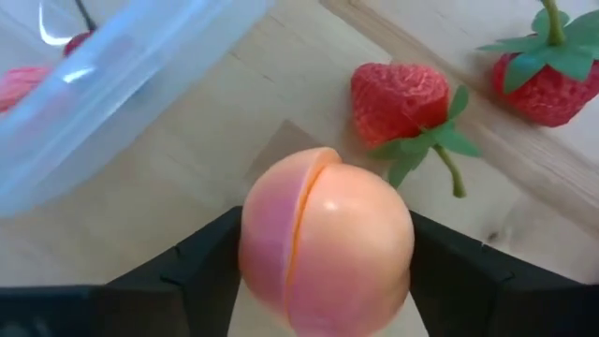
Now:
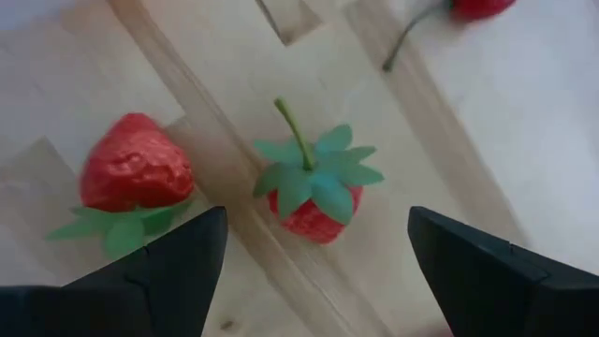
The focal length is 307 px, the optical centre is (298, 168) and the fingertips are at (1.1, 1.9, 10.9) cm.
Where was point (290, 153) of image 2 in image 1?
[530, 43]
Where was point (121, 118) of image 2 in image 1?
[354, 74]
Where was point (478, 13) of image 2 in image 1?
out of view
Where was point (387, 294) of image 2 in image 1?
out of view
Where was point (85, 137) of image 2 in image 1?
[318, 108]
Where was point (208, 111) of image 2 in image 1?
[412, 49]
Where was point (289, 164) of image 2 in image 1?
[537, 47]
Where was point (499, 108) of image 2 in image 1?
out of view
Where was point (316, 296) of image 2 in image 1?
[563, 184]
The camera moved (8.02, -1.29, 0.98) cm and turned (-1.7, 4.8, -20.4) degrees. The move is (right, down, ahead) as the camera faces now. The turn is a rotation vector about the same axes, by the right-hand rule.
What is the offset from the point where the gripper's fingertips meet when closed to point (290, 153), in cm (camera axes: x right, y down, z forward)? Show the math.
Match in image 1: (530, 43)
Lens distortion: small
Without the rotation = (530, 43) rotated by (1.7, -4.8, 20.4) degrees = (522, 121)
Disparity in x = 522 - 290 = 232 px
Pixels from centre = 522 - 298 = 224 px
Depth = (focal length * move right - pixels from centre * move ahead) / disparity = (307 * 8.02 - 224 * 0.98) / 232 = (2462.14 - 219.52) / 232 = 2242.62 / 232 = 9.7 cm
Right of the camera = (x - centre x) * depth / focal length = (290 - 298) * 9.7 / 307 = -0.3 cm
Down from the camera = (y - centre y) * depth / focal length = (153 - 168) * 9.7 / 307 = -0.5 cm
Offset = (right, down, depth) - fingertips = (-0.3, -0.5, 9.7) - (1.1, 1.9, 10.9) = (-1.4, -2.4, -1.2) cm
If I closed now, would that point be between the fingertips? no
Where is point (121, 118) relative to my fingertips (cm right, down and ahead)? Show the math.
Match in image 1: (354, 74)
Lens distortion: small
Without the rotation = (354, 74) rotated by (1.7, -4.8, 20.4) degrees = (359, 87)
Disparity in x = 359 - 121 = 238 px
Pixels from centre = 359 - 298 = 61 px
Depth = (focal length * move right - pixels from centre * move ahead) / disparity = (307 * 8.02 - 61 * 0.98) / 238 = (2462.14 - 59.78) / 238 = 2402.36 / 238 = 10.1 cm
Right of the camera = (x - centre x) * depth / focal length = (121 - 298) * 10.1 / 307 = -5.8 cm
Down from the camera = (y - centre y) * depth / focal length = (118 - 168) * 10.1 / 307 = -1.6 cm
Offset = (right, down, depth) - fingertips = (-5.8, -1.6, 10.1) - (1.1, 1.9, 10.9) = (-6.9, -3.5, -0.8) cm
If I closed now, would that point be between the fingertips? no
